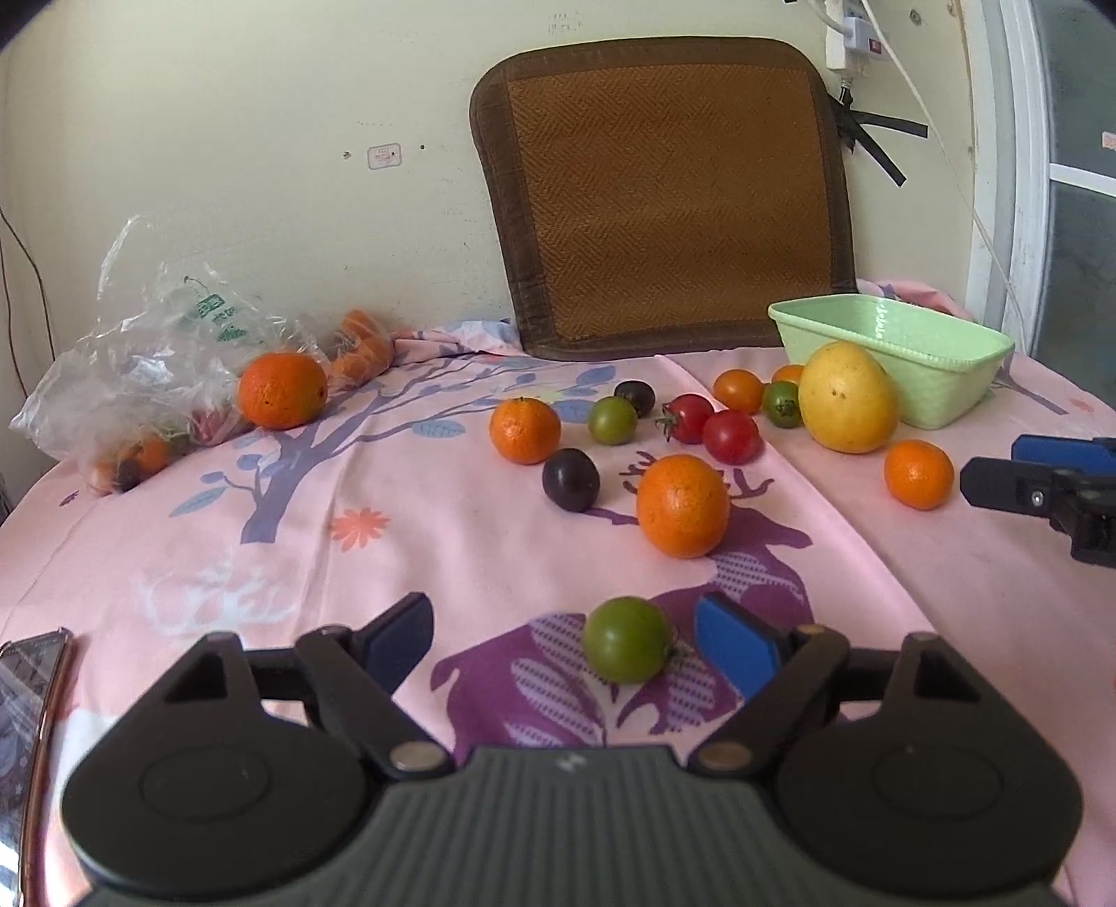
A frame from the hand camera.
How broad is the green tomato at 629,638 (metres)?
0.03 metres

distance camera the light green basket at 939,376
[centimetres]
25 centimetres

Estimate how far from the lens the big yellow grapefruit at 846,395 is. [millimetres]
241 millimetres

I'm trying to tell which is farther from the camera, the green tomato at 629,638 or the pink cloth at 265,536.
The pink cloth

